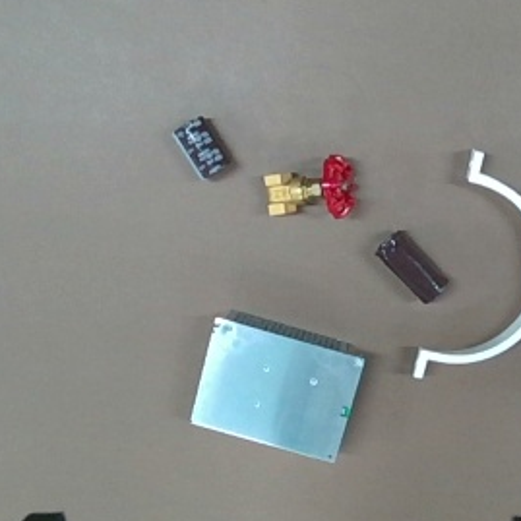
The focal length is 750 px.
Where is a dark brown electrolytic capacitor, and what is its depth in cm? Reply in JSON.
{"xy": [399, 254], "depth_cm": 63.2}
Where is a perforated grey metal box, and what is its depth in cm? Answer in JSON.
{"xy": [279, 382], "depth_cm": 63.8}
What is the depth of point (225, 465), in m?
0.694
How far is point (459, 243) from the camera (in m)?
0.647
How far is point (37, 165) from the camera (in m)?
0.653
